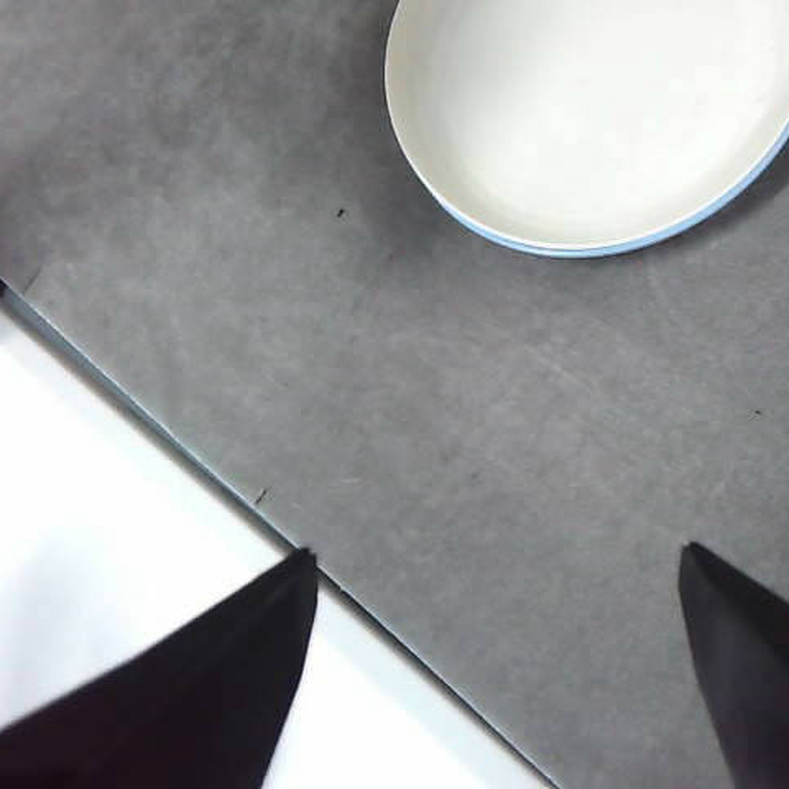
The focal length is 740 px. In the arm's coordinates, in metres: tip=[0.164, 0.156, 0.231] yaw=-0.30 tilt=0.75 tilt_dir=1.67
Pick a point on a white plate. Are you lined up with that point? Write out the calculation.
White plate: at (574, 127)
Where the gripper would land if lowered vertically: (661, 608)
Gap right in the picture ≈ -0.028 m
Gap up in the picture ≈ 0.228 m
Picture right, in the arm's axes = (cos(yaw), sin(yaw)) = (cos(-0.30), sin(-0.30)) = (0.955, -0.296)
Picture up, in the arm's axes = (-sin(yaw), cos(yaw)) = (0.296, 0.955)
Move = gap right * picture right + gap up * picture up = -0.028 * (0.955, -0.296) + 0.228 * (0.296, 0.955) = (0.041, 0.226) m
Goal = tip + move = (0.164, 0.156) + (0.041, 0.226) = (0.205, 0.382) m
Length of the move = sqrt(0.041^2 + 0.226^2) = 0.230 m
Lined up (within 0.02 m)? 0.230 >= 0.02, so no
